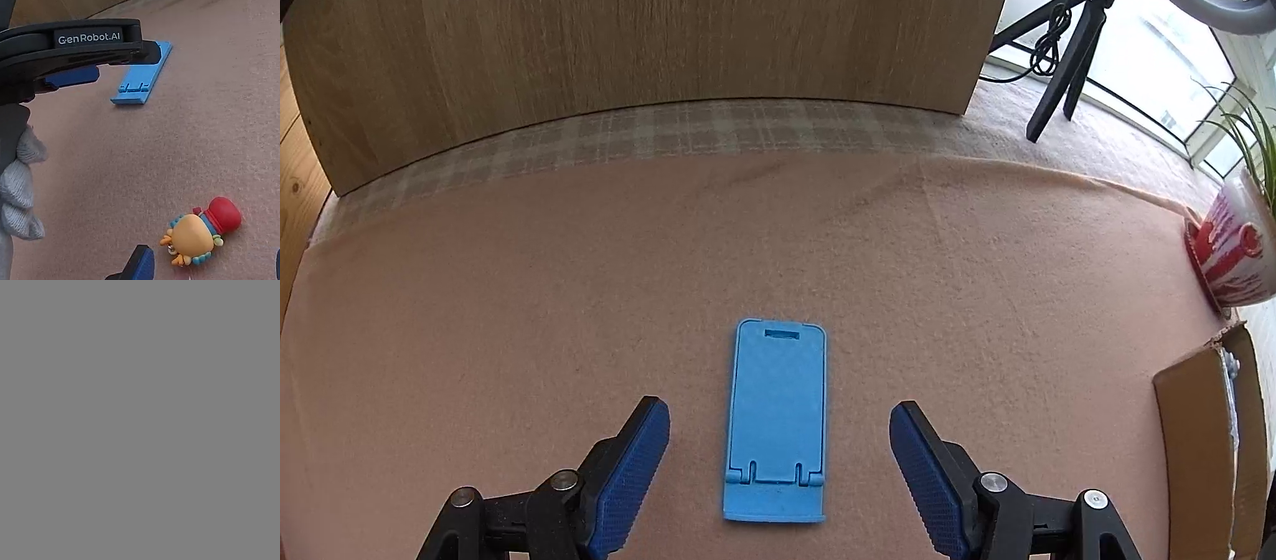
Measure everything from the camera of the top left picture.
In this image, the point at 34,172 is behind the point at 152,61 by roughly 7.7 centimetres.
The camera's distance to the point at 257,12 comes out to 22.9 centimetres.
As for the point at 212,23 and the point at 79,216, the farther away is the point at 212,23.
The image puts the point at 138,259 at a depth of 10.2 centimetres.
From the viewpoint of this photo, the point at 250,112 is 17.7 centimetres away.
